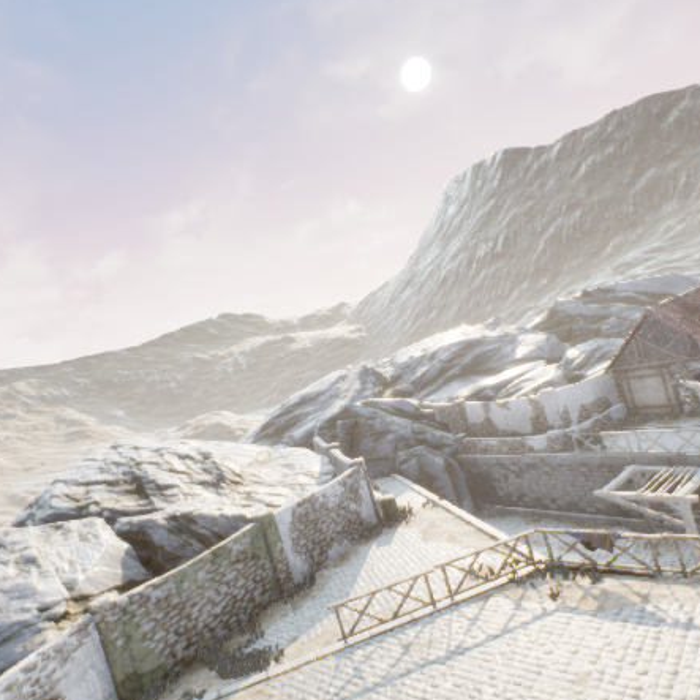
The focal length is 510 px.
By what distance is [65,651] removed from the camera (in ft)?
43.0

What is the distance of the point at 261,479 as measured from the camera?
2747cm

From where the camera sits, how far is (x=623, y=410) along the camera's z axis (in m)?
29.4

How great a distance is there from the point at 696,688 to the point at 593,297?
42817 millimetres

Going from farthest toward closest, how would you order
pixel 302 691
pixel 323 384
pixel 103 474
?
pixel 323 384 → pixel 103 474 → pixel 302 691

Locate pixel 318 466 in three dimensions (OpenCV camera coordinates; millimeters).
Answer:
(-1939, 6971, 29205)

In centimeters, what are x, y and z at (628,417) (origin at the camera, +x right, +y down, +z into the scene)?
(1557, 400, 2946)

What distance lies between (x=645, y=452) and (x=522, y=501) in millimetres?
7465

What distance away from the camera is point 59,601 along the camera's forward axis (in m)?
14.6

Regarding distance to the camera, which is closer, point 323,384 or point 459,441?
point 459,441

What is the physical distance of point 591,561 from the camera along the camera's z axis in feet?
50.2

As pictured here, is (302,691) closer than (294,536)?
Yes

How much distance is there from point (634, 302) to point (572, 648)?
133ft

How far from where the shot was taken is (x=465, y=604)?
598 inches

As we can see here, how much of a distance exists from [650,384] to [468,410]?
9.72m

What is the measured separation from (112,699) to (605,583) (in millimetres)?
14527

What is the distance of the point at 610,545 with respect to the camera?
1482 centimetres

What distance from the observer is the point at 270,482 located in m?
27.1

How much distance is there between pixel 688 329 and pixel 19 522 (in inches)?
1329

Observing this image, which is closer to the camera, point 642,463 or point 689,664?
point 689,664

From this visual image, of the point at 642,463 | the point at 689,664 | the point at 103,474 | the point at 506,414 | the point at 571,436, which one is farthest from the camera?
the point at 506,414

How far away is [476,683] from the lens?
11768mm

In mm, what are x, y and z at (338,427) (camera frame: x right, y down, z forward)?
(-849, 5326, 33532)
